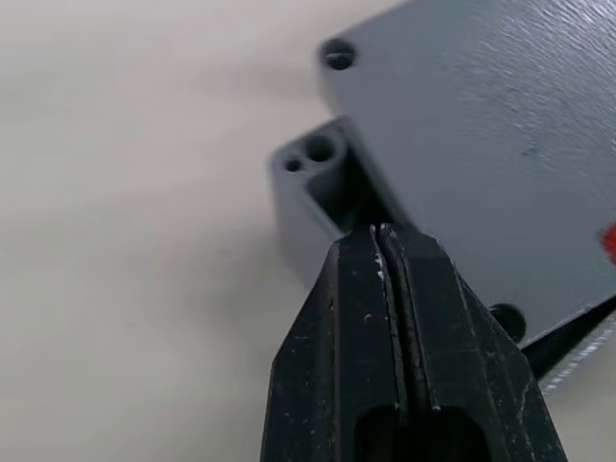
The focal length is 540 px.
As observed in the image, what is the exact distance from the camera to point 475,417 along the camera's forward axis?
2.25 inches

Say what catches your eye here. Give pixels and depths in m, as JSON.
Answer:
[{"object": "lid", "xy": [545, 135], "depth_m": 0.097}, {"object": "box", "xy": [305, 189], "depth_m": 0.107}]

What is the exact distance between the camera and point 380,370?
6.2 cm

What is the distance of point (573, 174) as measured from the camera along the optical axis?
0.095 m

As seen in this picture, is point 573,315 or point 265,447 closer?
point 265,447

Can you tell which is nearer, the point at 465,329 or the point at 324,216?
the point at 465,329

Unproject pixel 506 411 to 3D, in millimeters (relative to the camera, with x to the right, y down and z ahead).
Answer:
(22, 20, 60)

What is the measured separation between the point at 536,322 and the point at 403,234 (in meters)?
0.029

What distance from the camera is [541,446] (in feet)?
0.187

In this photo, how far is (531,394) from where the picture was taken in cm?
6.2

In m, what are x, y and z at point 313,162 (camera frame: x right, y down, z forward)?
(0.001, -0.014, 0.108)

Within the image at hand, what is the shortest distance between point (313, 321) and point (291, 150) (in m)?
0.048

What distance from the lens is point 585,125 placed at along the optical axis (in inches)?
3.82

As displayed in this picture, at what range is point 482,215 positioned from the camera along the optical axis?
96 mm

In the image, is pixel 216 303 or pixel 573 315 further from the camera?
pixel 216 303

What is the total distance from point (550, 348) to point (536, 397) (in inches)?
1.80

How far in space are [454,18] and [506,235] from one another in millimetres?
45

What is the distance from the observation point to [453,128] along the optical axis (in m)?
0.099
